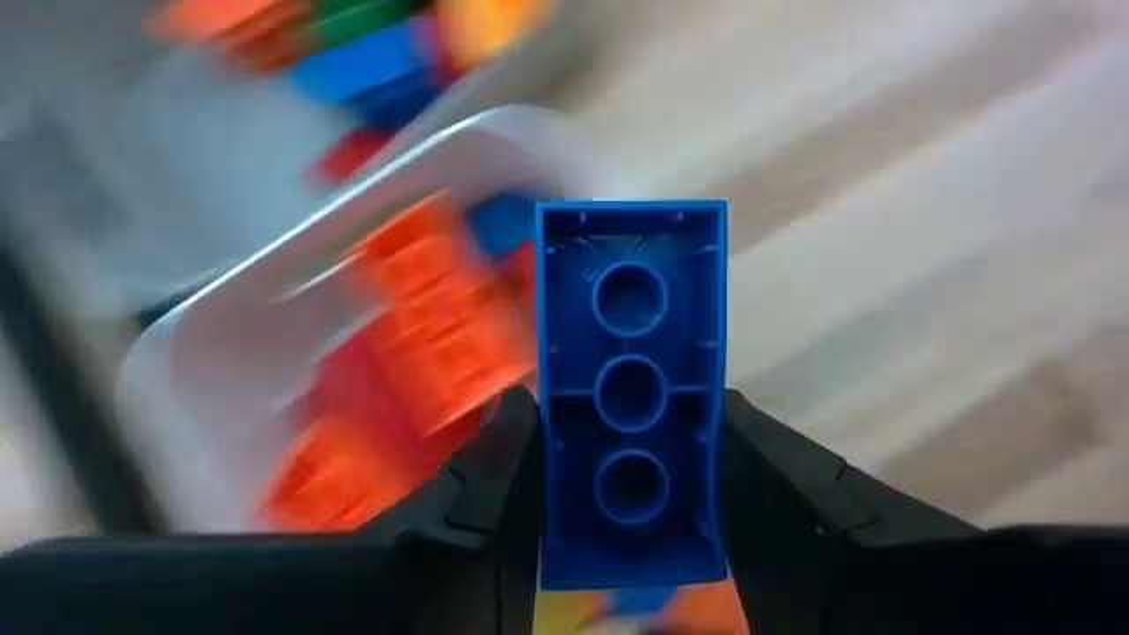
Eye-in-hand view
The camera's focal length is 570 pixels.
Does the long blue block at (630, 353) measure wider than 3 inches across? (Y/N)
N

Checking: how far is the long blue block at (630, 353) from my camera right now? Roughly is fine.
10 centimetres.

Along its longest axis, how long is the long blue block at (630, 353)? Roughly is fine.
I make the long blue block at (630, 353) about 6 centimetres.

